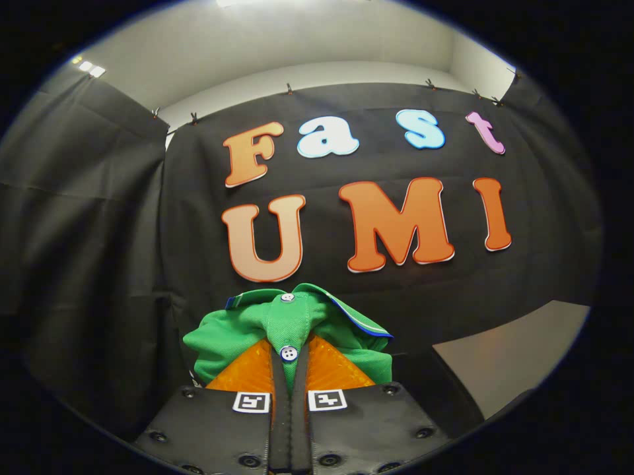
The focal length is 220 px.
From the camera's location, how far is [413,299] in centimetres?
64.2

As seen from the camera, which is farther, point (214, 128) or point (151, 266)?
point (214, 128)

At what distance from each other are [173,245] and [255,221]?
0.38 m

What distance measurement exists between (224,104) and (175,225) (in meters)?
1.06

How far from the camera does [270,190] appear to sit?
31.07 inches

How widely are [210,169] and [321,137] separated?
529 mm

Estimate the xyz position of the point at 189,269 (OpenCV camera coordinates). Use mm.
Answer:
(-519, 149, 770)

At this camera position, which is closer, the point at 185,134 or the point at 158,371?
the point at 158,371

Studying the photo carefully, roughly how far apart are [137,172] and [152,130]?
33.8 centimetres

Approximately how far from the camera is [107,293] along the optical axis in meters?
0.45

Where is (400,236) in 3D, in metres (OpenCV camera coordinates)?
(0.274, -0.006, 0.672)

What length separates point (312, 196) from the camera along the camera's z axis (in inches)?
29.45

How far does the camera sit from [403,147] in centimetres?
73.3

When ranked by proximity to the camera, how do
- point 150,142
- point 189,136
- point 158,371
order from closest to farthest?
point 158,371, point 150,142, point 189,136

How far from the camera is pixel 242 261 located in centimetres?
76.6

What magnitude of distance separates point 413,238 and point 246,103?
45.39 inches

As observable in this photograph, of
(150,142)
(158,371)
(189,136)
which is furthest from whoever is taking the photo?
(189,136)

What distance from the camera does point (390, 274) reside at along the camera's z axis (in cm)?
66.6

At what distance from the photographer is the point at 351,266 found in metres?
0.69

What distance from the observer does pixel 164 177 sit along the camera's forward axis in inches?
32.26

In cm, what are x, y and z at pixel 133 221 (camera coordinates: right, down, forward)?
(-71.5, -8.2, 62.7)

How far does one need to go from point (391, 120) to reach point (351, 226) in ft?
1.93

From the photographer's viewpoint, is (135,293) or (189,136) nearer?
(135,293)
